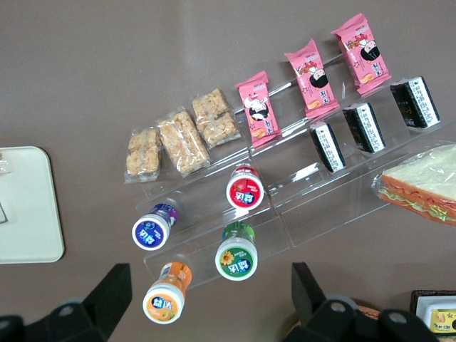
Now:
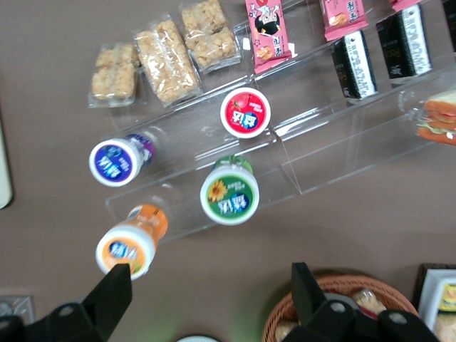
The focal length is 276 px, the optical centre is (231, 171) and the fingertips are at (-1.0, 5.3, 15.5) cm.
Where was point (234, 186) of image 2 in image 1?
[239, 254]
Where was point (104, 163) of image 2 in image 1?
[142, 234]
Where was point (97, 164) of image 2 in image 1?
[137, 235]
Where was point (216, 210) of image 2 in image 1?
[227, 271]
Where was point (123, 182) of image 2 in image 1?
[157, 247]
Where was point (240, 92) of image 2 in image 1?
[240, 178]
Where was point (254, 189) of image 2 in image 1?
[253, 255]
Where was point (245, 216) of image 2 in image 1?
[249, 274]
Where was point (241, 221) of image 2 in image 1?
[246, 277]
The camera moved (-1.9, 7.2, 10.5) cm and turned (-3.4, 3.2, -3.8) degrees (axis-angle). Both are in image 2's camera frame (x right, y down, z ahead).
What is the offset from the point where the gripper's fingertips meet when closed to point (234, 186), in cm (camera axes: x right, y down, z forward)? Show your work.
In image 1: (239, 254)
Lens distortion: small
Corrected for the turn = (239, 254) rotated by (3.4, -3.2, 3.8) degrees = (219, 236)
Shift in y = 236 − 186 = 50 px
Pixels from centre = 236 − 171 = 65 px
Depth = (focal length × move down − pixels from centre × move ahead) ÷ shift = (276 × 7.2 − 65 × 10.5) ÷ 50 = (1987.2 − 682.5) ÷ 50 = 1304.7 ÷ 50 = 26.1 cm
Right of the camera = (x − centre x) × depth ÷ focal length = (234 − 231) × 26.1 ÷ 276 = 0.3 cm
Down from the camera = (y − centre y) × depth ÷ focal length = (186 − 171) × 26.1 ÷ 276 = 1.4 cm
From the fingertips = (right, down, depth) − fingertips = (0.3, 1.4, 26.1) − (-1.0, 5.3, 15.5) = (1.3, -3.9, 10.6) cm
Between the fingers? no
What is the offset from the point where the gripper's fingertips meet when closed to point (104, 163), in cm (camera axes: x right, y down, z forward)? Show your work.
In image 1: (142, 234)
Lens distortion: small
Corrected for the turn = (142, 234) rotated by (3.4, -3.2, 3.8) degrees = (122, 212)
Shift in y = 212 − 163 = 49 px
Pixels from centre = 212 − 171 = 41 px
Depth = (focal length × move down − pixels from centre × move ahead) ÷ shift = (276 × 7.2 − 41 × 10.5) ÷ 49 = (1987.2 − 430.5) ÷ 49 = 1556.7 ÷ 49 = 31.8 cm
Right of the camera = (x − centre x) × depth ÷ focal length = (104 − 231) × 31.8 ÷ 276 = -14.6 cm
Down from the camera = (y − centre y) × depth ÷ focal length = (163 − 171) × 31.8 ÷ 276 = -0.9 cm
From the fingertips = (right, down, depth) − fingertips = (-14.6, -0.9, 31.8) − (-1.0, 5.3, 15.5) = (-13.6, -6.2, 16.3) cm
Between the fingers? no
